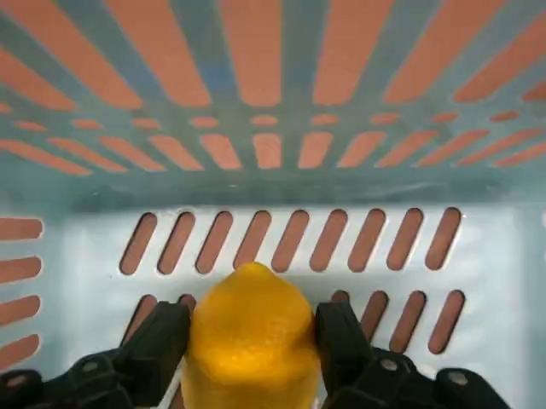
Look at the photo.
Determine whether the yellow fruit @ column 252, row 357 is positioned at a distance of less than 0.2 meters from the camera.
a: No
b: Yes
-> b: Yes
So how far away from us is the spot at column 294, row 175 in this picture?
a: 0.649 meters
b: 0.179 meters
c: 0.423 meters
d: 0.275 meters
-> b: 0.179 meters
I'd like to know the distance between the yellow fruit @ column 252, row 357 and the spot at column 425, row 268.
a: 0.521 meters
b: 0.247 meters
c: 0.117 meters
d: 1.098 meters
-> c: 0.117 meters
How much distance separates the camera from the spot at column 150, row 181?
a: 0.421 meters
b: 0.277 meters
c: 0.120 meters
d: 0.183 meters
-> d: 0.183 meters
